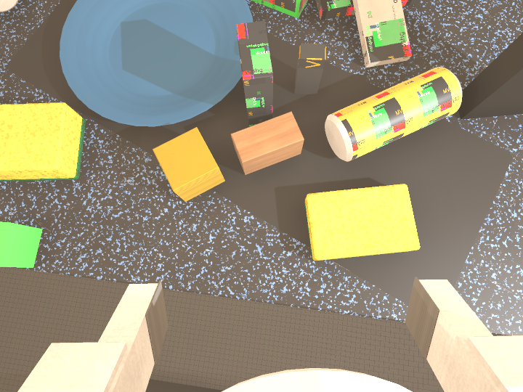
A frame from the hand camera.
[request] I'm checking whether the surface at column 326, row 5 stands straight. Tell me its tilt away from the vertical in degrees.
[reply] approx. 89°
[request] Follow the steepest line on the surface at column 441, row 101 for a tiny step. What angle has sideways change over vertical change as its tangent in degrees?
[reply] approx. 55°
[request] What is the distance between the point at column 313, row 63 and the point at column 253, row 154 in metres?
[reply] approx. 0.11 m
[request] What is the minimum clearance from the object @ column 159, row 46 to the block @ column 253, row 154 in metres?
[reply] approx. 0.05 m
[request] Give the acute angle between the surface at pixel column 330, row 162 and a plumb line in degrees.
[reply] approx. 90°
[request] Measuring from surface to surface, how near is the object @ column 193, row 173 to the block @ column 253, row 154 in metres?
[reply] approx. 0.02 m
